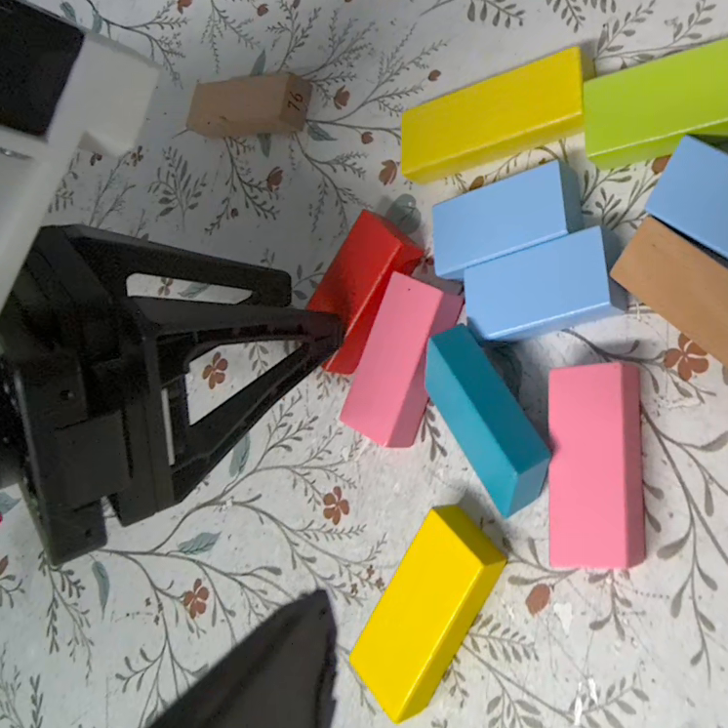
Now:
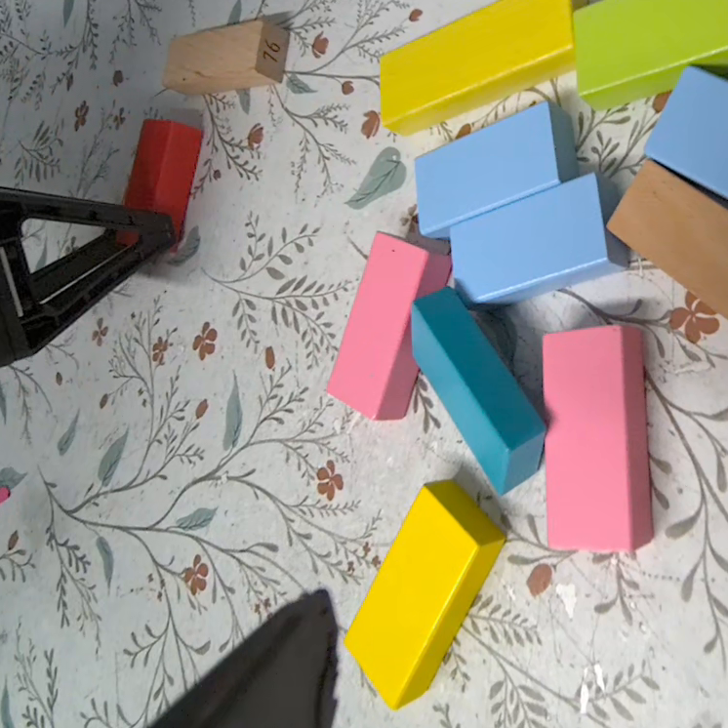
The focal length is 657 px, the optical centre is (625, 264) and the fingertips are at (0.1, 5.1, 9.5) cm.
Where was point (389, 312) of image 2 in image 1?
[403, 347]
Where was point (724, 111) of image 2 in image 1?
[716, 176]
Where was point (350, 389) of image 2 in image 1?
[363, 418]
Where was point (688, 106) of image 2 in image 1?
[684, 170]
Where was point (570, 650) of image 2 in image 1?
[565, 665]
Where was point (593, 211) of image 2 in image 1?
[598, 259]
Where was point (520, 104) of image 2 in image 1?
[531, 161]
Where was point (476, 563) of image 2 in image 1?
[480, 583]
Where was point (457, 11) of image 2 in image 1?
[474, 74]
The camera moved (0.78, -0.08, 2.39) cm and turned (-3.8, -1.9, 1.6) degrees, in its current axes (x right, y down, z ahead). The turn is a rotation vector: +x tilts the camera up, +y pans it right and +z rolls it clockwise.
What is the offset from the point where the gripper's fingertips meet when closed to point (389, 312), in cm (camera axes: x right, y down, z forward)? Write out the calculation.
Same point in image 1: (403, 347)
Lens distortion: small
Corrected for the turn = (403, 347) rotated by (3.8, 1.9, -1.6) degrees = (430, 308)
Parallax in x = 430 - 389 = 41 px
Pixels from centre = 430 - 625 = -195 px
Depth = (focal length × move right - pixels from centre × move ahead) / parallax = (657 × 0.78 - (-195) × 2.39) / 41 = (512.46 - (-466.05)) / 41 = 978.51 / 41 = 23.9 cm
Right of the camera = (x - centre x) × depth / focal length = (389 - 625) × 23.9 / 657 = -8.6 cm
Down from the camera = (y - centre y) × depth / focal length = (312 - 264) × 23.9 / 657 = 1.7 cm
From the fingertips = (right, down, depth) - fingertips = (-8.6, 1.7, 23.9) - (0.1, 5.1, 9.5) = (-8.7, -3.4, 14.4) cm
Would the fingertips close on that exact spot? no
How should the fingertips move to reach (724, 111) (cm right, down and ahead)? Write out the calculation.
Same point in image 1: (716, 176)
Lens distortion: small, but non-square pixels can throw off triangulation
Depth ≈ 19.2 cm
Right of the camera ≈ 2.9 cm
Down from the camera ≈ -4.2 cm
From the fingertips = (right, down, depth) - fingertips = (2.9, -4.2, 19.2) - (0.1, 5.1, 9.5) = (2.8, -9.3, 9.7) cm
Would the fingertips close on that exact spot? no
